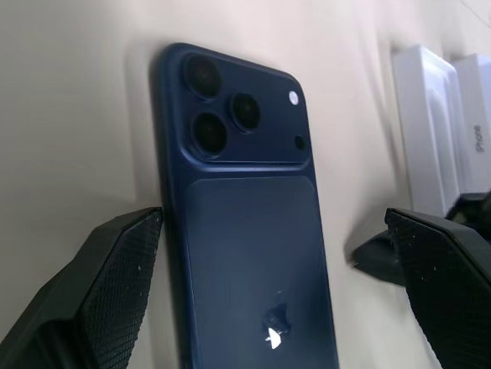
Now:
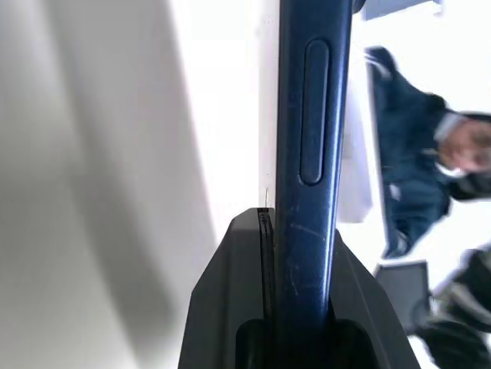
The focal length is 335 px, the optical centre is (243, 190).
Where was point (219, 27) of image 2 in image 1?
[364, 51]
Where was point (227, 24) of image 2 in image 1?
[369, 47]
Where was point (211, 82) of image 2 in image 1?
[361, 101]
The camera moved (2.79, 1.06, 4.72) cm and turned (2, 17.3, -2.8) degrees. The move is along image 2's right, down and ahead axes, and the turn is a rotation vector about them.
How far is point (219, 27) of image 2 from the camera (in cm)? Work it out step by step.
Same point in image 1: (364, 51)
Lens distortion: small
With the camera's turn undone = (364, 51) rotated by (-2, -17.3, 2.8) degrees = (263, 76)
Shift in y = 76 - 27 = 49 px
Pixels from centre = 76 - 190 = -114 px
Depth = (focal length · move down - pixels from centre · move ahead) / shift = (335 · 1.06 - (-114) · 4.72) / 49 = (355.1 - (-538.08)) / 49 = 893.18 / 49 = 18.2 cm
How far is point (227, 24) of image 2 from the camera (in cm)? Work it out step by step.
Same point in image 1: (369, 47)
Lens distortion: small
With the camera's turn undone = (369, 47) rotated by (-2, -17.3, 2.8) degrees = (267, 73)
Shift in y = 73 - 24 = 49 px
Pixels from centre = 73 - 190 = -117 px
Depth = (focal length · move down - pixels from centre · move ahead) / shift = (335 · 1.06 - (-117) · 4.72) / 49 = (355.1 - (-552.24)) / 49 = 907.34 / 49 = 18.5 cm
